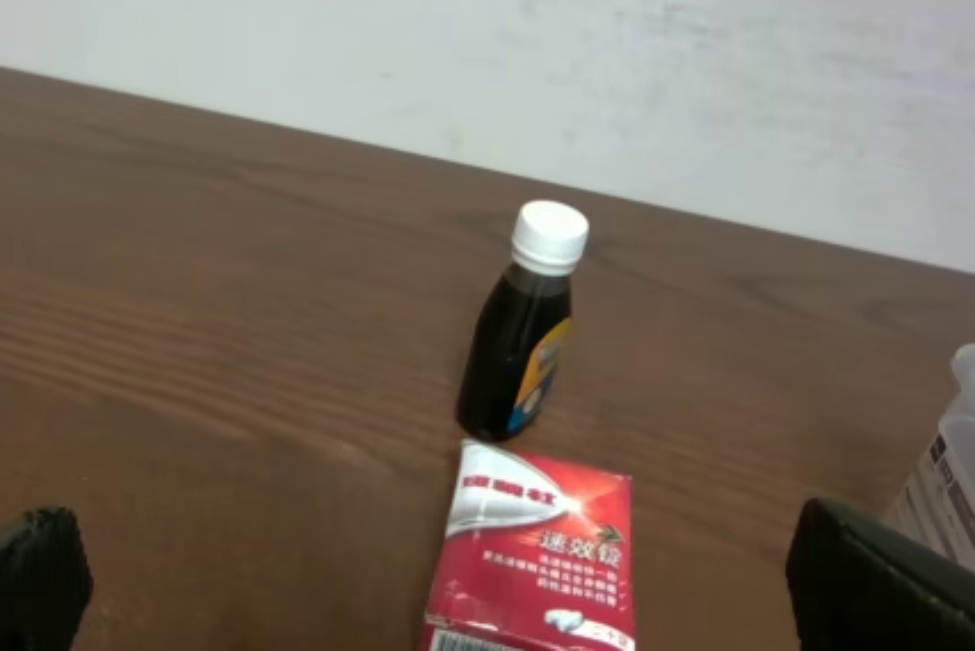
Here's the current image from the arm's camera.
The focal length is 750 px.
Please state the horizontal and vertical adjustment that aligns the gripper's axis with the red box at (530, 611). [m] Right by 0.036m and down by 0.128m
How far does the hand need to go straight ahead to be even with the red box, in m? Roughly 0.095m
